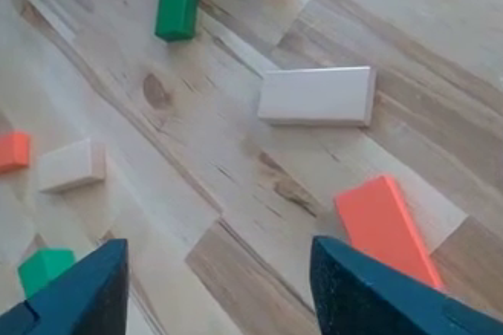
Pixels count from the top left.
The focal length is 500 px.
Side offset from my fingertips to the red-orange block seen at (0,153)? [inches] About 6.6 inches to the left.
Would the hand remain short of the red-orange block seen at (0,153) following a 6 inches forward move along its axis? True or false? True
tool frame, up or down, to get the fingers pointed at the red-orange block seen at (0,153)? You'd move down.
